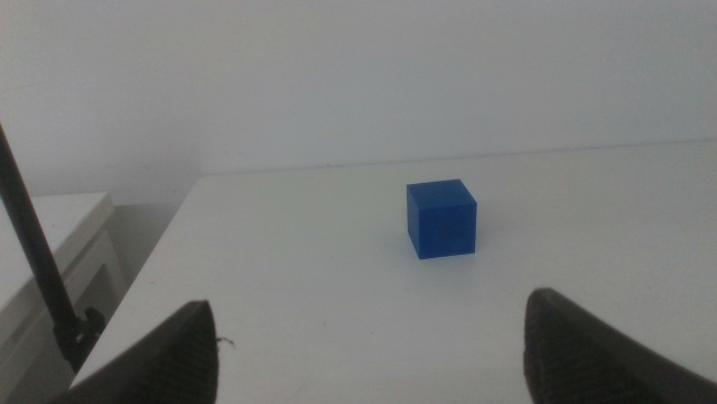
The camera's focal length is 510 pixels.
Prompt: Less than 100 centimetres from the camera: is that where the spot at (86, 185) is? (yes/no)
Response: yes

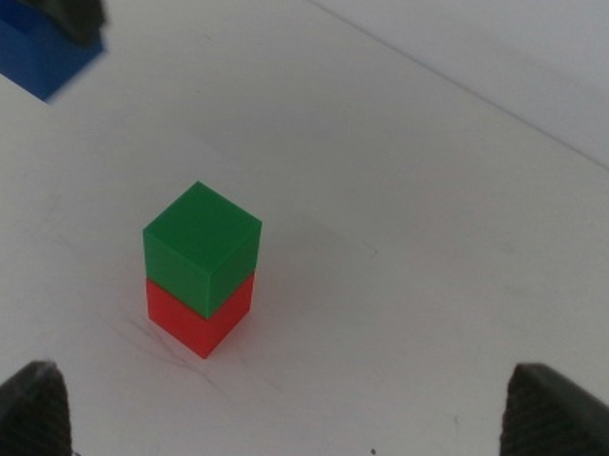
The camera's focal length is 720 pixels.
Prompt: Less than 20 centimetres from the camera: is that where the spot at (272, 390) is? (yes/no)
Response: no

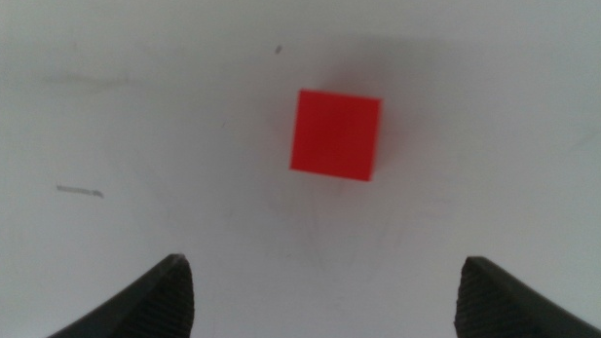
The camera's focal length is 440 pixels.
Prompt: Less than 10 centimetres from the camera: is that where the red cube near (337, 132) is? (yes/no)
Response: no

